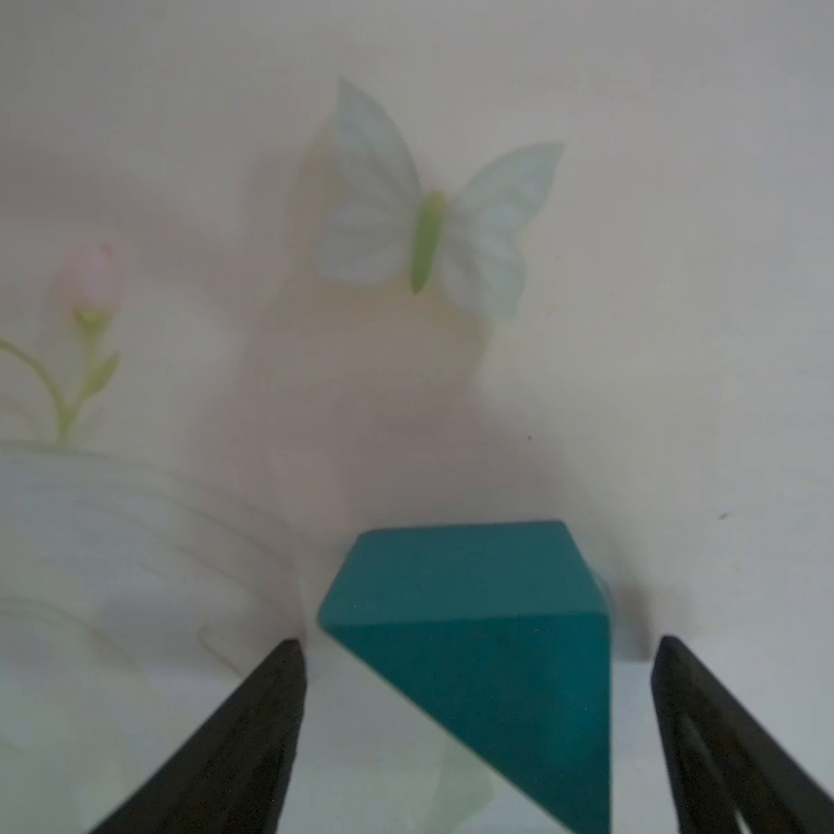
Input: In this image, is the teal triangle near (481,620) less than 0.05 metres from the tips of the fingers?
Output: yep
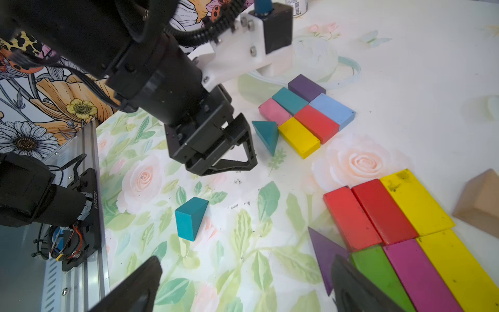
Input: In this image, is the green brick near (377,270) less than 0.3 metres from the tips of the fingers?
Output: yep
